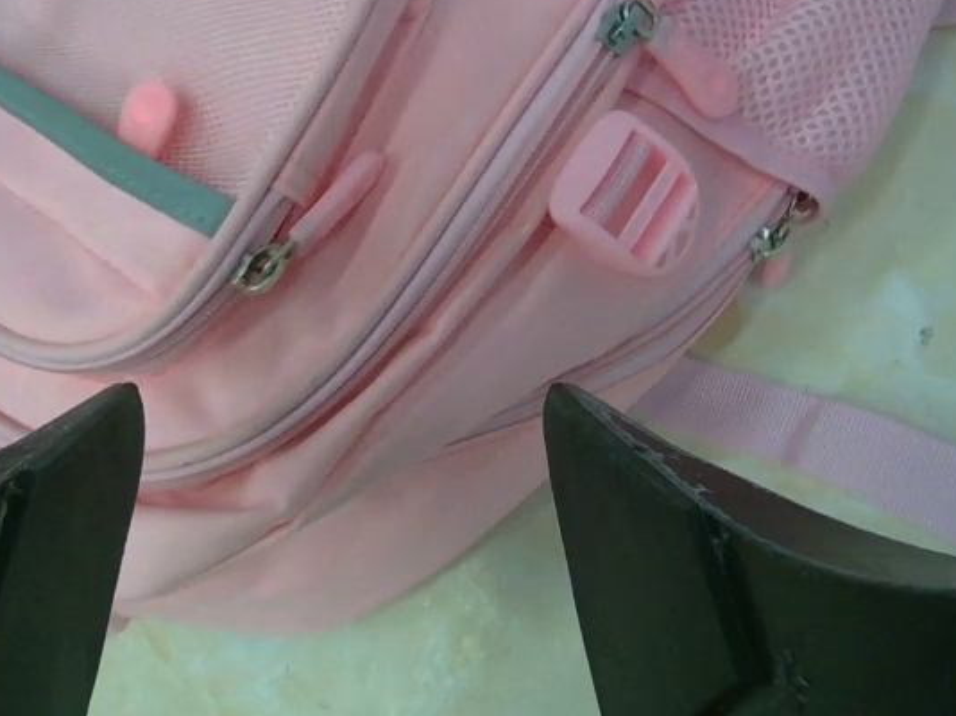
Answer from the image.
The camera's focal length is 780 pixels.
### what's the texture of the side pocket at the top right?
mesh with small holes

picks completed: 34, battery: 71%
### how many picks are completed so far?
34 picks are completed so far.

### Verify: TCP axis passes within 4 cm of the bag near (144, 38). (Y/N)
N.

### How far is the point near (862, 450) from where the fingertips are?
17.5 cm.

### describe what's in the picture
A pink backpack with several zippers, mesh areas and a plastic buckle lies on a pale, mottled surface, with two dark gripper fingers in the foreground.

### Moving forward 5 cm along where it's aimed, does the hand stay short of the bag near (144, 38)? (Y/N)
Y.

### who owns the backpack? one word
Unknown

